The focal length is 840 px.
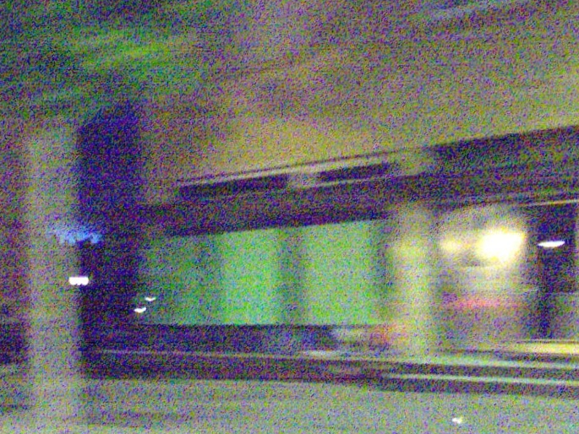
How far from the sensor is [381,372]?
39.2 feet

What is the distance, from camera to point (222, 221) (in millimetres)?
14355

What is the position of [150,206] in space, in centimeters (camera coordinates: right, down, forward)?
(-245, -20, 1490)

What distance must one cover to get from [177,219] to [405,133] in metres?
3.71

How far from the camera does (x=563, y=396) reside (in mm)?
10513

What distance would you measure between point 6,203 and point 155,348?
10.4 meters

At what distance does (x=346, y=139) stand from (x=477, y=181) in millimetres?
2332

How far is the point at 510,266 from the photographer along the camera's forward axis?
1308 cm

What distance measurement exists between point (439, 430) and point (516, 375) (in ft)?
9.14

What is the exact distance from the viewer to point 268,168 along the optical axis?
13729 mm

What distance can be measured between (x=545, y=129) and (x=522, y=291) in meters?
2.39

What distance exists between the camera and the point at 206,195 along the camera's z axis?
53.0 feet

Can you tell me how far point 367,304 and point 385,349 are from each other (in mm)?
698

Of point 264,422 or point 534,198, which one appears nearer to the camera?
point 264,422

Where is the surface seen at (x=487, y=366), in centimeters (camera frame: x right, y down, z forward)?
(289, 219, 1315)

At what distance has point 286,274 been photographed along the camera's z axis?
42.7 feet

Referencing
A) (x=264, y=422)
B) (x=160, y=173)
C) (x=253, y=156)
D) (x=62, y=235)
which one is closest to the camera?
(x=62, y=235)

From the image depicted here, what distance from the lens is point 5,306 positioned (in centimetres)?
2235

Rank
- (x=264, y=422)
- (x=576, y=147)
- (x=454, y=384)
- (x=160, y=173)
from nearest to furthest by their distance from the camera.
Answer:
(x=264, y=422) → (x=454, y=384) → (x=576, y=147) → (x=160, y=173)

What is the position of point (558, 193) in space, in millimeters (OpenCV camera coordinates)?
(3603, -257, 12654)

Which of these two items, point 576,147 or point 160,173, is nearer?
point 576,147

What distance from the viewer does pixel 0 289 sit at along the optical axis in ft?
72.9

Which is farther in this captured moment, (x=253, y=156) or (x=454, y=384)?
(x=253, y=156)
